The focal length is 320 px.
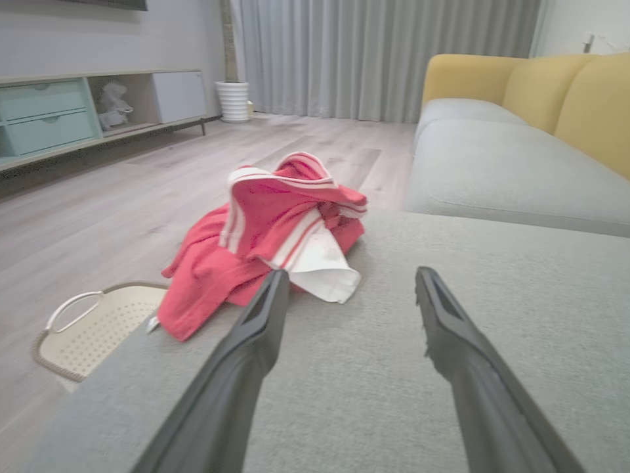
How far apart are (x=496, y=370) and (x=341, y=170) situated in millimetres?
1985

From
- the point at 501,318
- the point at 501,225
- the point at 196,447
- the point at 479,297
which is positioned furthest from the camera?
the point at 501,225

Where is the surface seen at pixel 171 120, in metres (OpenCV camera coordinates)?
(-1.015, -0.825, 2.418)

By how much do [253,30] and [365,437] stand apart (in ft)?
14.423

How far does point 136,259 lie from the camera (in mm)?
1100

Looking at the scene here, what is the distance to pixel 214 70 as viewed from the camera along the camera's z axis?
337.9 cm

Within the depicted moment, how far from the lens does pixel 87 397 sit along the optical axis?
24.9 cm

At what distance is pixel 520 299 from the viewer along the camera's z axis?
0.933ft

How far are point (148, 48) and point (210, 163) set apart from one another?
1.282m

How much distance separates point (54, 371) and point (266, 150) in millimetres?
2092

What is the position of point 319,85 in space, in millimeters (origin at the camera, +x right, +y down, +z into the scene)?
(57, -1751, 3786)

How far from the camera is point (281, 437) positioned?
20.0cm

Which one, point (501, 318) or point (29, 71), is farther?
point (29, 71)

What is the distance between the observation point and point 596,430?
177 millimetres

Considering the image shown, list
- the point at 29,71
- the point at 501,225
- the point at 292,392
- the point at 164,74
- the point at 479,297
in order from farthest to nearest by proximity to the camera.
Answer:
the point at 164,74 → the point at 29,71 → the point at 501,225 → the point at 479,297 → the point at 292,392

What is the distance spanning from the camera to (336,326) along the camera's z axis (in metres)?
0.273

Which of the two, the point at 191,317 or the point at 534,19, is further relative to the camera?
the point at 534,19

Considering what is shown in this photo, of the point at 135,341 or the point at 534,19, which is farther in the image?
the point at 534,19

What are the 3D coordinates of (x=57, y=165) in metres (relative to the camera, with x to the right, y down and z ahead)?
(-1.568, -0.434, 2.091)

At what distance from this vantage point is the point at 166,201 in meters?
1.539

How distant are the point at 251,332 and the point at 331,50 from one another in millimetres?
4083

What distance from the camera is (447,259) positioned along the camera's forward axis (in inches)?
13.89

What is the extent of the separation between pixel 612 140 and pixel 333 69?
3.251 metres
